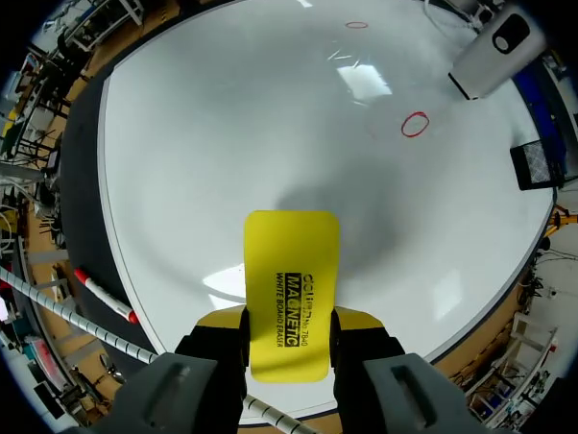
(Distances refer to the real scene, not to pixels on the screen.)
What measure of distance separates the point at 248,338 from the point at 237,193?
4.46 inches

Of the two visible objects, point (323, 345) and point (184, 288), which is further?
point (184, 288)

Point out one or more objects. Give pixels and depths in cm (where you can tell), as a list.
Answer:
- probe (493, 54)
- eraser (292, 284): 9.2 cm
- board (219, 131): 16.6 cm

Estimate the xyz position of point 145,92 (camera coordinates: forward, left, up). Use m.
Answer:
(0.171, 0.181, 0.159)

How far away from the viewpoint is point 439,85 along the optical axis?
16.4 centimetres

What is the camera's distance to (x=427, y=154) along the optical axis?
6.35 inches

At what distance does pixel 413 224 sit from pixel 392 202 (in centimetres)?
3.0

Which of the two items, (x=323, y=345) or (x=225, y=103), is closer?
(x=323, y=345)

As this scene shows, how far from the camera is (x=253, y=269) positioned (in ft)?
0.302

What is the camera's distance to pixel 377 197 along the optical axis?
161 millimetres

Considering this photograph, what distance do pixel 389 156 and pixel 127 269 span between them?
28.9 cm

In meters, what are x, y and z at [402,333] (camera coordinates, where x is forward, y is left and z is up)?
(0.155, -0.115, -0.117)

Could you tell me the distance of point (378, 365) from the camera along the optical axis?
1.94 inches

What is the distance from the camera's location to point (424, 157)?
161 millimetres

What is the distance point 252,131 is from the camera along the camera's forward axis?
16.5cm

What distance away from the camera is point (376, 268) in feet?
0.520

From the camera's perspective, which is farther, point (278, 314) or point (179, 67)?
point (179, 67)

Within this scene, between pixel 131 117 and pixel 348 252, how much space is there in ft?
0.942
